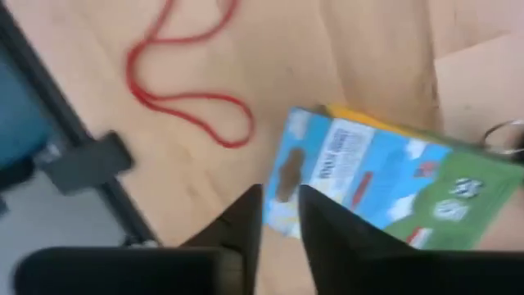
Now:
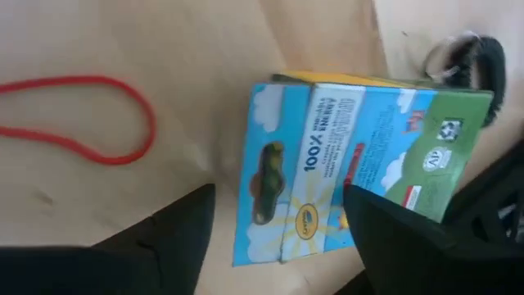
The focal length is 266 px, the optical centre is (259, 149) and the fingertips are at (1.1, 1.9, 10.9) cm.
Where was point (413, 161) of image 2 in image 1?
[423, 205]
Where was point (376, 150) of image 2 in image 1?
[384, 182]
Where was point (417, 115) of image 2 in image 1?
[429, 165]
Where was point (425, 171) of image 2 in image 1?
[435, 218]
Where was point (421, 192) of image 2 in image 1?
[431, 236]
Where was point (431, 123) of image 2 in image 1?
[444, 176]
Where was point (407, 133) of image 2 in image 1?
[417, 178]
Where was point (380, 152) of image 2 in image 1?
[388, 185]
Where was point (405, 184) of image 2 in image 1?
[413, 223]
